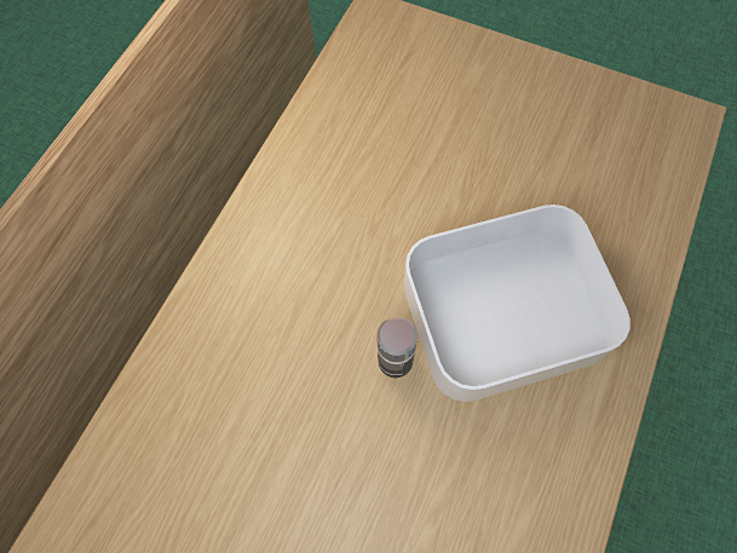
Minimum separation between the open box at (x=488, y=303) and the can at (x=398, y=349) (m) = 0.020 m
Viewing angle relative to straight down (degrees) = 23°
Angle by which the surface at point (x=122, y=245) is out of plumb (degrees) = 0°
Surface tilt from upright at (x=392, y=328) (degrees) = 89°
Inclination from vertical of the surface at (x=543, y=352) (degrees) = 90°
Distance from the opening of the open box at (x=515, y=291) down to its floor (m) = 0.079 m
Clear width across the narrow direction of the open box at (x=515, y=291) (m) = 0.230 m
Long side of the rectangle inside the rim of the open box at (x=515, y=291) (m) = 0.274 m
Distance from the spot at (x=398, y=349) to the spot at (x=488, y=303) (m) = 0.224 m
